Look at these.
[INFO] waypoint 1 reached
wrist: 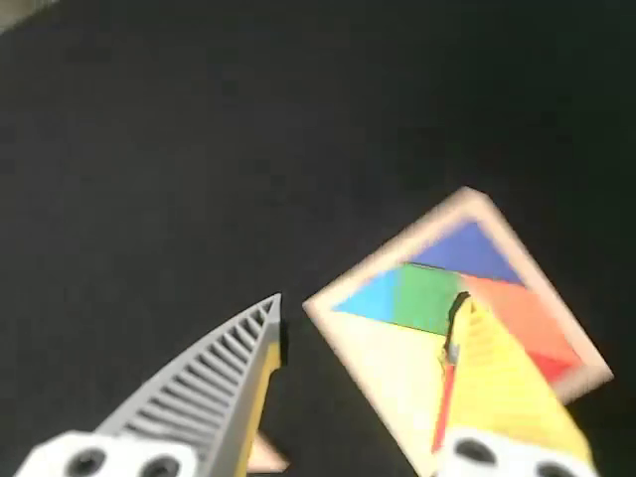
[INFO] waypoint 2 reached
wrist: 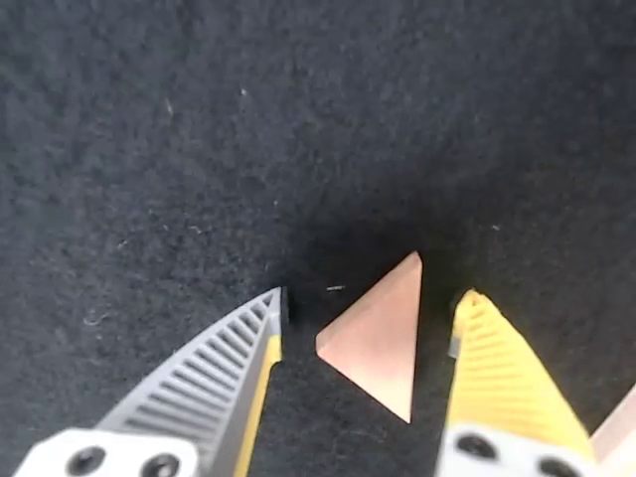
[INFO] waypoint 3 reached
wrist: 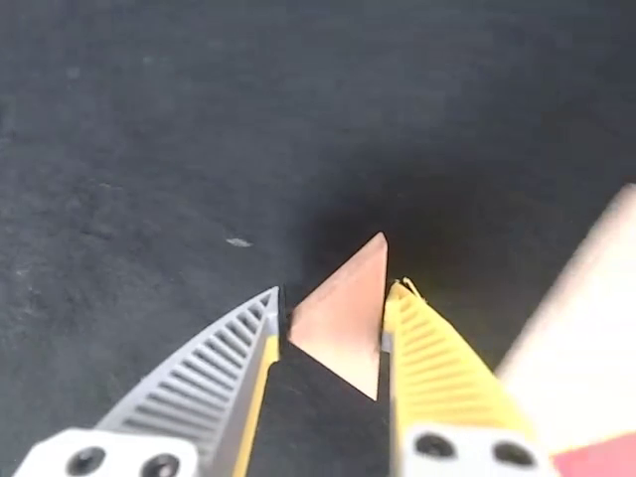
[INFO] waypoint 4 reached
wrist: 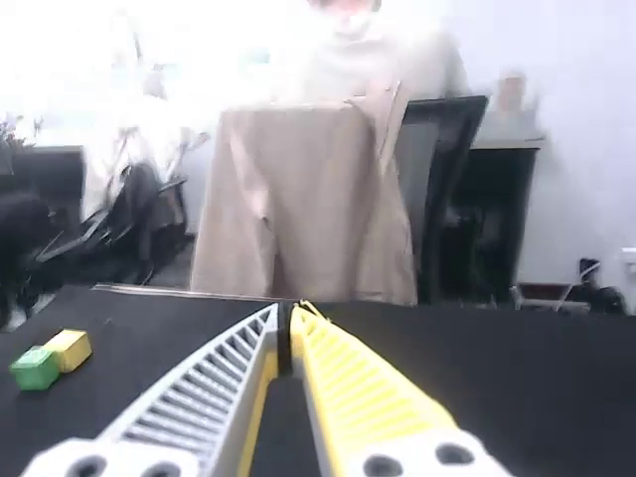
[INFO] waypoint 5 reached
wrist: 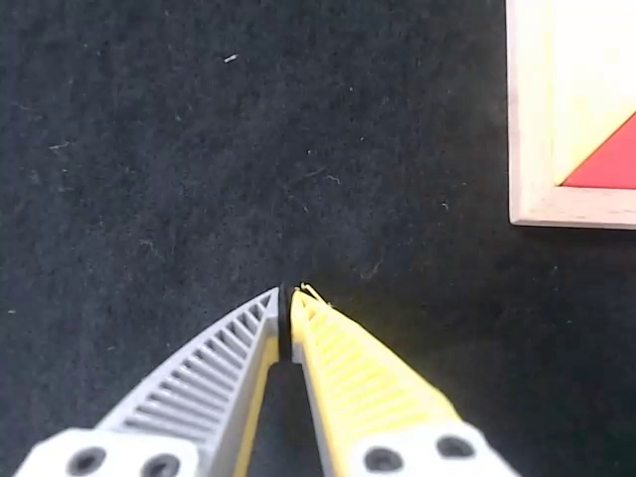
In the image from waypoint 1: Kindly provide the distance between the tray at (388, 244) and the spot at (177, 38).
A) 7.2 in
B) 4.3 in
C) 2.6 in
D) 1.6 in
A
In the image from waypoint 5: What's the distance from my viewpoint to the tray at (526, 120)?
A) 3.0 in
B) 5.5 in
B
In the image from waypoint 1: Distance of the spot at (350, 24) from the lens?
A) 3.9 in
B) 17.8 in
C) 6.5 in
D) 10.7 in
D
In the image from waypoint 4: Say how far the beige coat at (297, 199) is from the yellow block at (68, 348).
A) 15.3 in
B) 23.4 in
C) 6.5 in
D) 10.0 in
A
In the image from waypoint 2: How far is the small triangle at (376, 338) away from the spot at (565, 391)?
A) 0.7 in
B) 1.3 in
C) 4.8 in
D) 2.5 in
D
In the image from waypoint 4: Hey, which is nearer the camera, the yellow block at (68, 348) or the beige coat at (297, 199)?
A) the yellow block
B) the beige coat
A
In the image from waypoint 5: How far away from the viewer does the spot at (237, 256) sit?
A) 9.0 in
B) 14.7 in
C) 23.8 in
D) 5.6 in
D
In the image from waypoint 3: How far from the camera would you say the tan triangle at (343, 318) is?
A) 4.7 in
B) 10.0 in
A
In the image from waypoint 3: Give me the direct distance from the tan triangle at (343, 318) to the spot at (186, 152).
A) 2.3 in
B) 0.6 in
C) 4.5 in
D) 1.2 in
A
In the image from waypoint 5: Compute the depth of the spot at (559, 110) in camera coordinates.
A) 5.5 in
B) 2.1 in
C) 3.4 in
A
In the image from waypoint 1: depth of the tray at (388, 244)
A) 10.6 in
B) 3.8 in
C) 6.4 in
A
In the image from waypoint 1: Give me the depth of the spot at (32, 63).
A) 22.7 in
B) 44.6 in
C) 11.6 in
C
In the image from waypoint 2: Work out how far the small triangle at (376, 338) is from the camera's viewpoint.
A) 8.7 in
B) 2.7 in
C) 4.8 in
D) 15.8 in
C
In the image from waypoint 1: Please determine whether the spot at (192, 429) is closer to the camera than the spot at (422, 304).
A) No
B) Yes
B
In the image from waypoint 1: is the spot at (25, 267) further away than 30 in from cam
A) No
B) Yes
A
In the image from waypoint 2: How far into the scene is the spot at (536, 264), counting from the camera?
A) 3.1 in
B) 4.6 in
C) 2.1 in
B
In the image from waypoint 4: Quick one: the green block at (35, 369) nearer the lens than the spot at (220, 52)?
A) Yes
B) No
A
